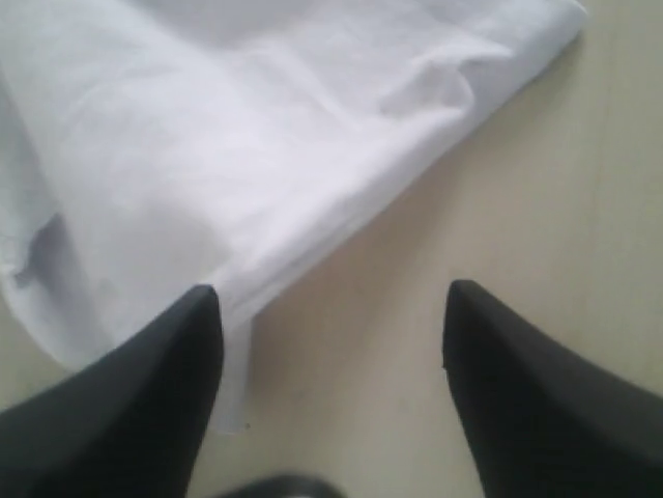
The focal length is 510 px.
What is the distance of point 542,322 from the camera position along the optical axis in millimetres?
157

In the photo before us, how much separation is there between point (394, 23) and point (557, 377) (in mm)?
140

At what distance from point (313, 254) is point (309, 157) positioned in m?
0.040

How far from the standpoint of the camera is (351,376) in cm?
17.8

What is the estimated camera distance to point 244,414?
191mm

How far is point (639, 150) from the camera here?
0.151m

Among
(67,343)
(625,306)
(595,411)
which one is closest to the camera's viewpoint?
(595,411)

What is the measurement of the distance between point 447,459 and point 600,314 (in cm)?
6.5

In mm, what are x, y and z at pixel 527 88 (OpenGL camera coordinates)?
(64, 44, -165)

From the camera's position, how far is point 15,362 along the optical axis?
23.9 centimetres

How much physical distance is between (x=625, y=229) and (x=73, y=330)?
0.213 metres

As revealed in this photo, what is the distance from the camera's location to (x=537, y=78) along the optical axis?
164 mm

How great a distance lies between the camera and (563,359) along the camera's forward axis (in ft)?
0.280

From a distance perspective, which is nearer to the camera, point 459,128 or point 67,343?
point 459,128

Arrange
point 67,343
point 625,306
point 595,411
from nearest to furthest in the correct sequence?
point 595,411 → point 625,306 → point 67,343

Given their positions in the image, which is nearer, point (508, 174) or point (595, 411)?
point (595, 411)

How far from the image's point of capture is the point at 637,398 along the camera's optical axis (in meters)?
0.073

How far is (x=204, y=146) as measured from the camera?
0.570 ft

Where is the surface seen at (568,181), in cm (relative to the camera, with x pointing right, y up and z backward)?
(7.3, 1.4, -15.8)

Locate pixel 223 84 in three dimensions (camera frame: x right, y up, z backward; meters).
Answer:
(-0.041, 0.054, -0.196)

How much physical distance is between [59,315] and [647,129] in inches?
9.16

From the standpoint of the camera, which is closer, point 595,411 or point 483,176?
point 595,411

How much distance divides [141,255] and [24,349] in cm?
11.1
